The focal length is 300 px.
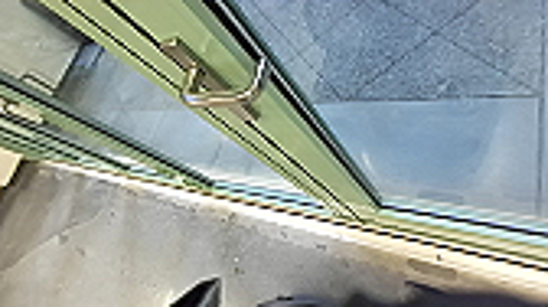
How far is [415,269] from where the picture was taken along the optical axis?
104.9 centimetres

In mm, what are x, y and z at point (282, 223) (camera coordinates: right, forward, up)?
(44, 1406, -336)

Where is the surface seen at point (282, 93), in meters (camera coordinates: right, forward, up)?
(0.014, 0.459, 0.094)

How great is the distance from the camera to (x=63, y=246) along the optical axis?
2386 mm

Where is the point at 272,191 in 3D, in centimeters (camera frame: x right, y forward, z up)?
(-0.3, 145.3, -18.6)

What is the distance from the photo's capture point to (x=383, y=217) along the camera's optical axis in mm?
1004

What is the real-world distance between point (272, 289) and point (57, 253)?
208.5 centimetres

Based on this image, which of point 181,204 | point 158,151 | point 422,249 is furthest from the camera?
point 181,204

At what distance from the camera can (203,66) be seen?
0.399 m

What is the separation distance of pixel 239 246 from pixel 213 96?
1261 mm

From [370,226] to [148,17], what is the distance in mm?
1090

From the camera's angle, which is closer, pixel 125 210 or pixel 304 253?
pixel 304 253

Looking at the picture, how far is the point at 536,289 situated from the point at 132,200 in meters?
2.193

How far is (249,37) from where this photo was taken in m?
0.376

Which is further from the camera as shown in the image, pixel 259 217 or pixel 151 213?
pixel 151 213

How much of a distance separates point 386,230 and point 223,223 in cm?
84.7

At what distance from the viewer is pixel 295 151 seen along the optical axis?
663mm

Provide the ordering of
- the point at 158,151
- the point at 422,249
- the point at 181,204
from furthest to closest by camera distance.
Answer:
the point at 181,204
the point at 158,151
the point at 422,249

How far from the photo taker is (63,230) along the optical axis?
2.476m

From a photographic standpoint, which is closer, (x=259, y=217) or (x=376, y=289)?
(x=376, y=289)

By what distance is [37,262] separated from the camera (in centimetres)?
251.6

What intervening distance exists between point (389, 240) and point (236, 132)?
2.699 ft

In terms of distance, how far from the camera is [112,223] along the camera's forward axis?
2.143 metres
